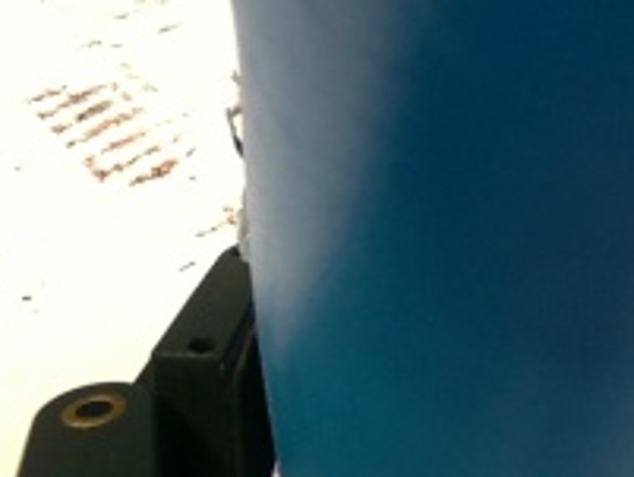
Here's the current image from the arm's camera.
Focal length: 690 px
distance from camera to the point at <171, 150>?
Somewhere near 23.3 cm.
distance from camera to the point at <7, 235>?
Somewhere near 20.9 cm.
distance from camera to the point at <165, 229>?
Somewhere near 20.6 cm.
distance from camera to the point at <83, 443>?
Somewhere near 6.8 cm.
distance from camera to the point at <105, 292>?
Somewhere near 19.0 cm.
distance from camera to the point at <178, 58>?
Somewhere near 27.5 cm.
